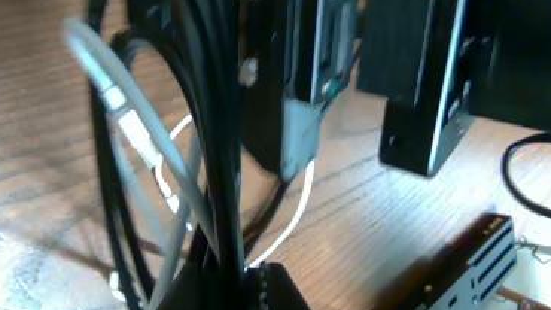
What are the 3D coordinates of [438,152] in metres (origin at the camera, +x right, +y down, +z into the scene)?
(0.038, -0.001, 0.116)

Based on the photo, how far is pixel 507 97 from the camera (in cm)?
12.5

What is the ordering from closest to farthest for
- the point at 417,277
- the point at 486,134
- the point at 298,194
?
the point at 298,194
the point at 417,277
the point at 486,134

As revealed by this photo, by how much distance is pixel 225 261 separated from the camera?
0.293 ft

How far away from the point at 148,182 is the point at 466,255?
34.4cm

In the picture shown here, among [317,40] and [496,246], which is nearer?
[317,40]

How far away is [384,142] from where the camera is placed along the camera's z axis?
0.119 m

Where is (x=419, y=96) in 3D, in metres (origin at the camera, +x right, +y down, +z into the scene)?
(0.032, -0.013, 0.110)

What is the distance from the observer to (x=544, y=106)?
4.80 inches

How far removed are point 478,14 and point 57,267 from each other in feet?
0.709

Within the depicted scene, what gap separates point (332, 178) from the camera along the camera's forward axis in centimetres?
37.0

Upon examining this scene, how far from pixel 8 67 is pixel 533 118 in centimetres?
20.8

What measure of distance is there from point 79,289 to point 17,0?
14.6 centimetres

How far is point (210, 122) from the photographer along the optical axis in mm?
89

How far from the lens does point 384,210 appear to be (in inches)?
16.42

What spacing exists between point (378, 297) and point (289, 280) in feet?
1.183

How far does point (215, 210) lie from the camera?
3.55 inches

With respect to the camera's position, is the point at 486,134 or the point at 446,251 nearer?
the point at 446,251

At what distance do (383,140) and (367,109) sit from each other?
277 mm

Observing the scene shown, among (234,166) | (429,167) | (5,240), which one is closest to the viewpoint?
(234,166)

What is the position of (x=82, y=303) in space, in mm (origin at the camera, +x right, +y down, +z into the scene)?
(-100, 77, 247)

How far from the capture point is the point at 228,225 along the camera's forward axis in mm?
89

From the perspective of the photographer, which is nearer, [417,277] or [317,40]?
[317,40]
